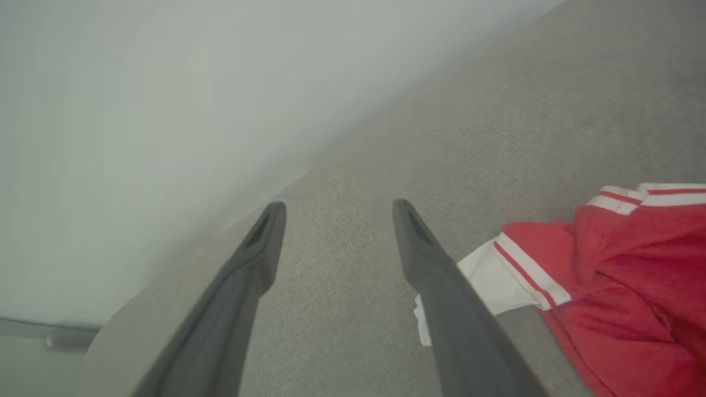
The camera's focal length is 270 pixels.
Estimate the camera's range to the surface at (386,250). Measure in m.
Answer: 0.284 m.
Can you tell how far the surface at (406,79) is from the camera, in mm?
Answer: 575 mm.
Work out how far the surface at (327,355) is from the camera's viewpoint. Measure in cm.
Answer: 24.8 cm.
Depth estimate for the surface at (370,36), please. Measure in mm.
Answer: 477 mm.
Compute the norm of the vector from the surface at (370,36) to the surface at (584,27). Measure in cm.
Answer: 32.8 cm.
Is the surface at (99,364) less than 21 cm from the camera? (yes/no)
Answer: No.
